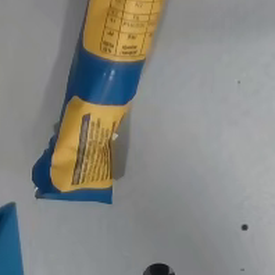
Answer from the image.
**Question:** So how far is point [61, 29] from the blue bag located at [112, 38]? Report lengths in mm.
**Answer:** 45 millimetres

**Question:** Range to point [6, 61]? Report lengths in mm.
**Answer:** 419 millimetres

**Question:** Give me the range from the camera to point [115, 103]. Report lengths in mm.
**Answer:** 390 millimetres

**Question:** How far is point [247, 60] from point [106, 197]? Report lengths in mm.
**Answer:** 98 millimetres

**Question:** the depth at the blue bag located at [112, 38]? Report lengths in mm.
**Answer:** 376 millimetres

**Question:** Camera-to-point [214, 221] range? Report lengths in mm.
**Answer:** 447 millimetres

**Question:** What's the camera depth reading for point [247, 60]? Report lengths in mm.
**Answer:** 415 millimetres

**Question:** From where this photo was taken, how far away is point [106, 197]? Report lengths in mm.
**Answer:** 422 millimetres

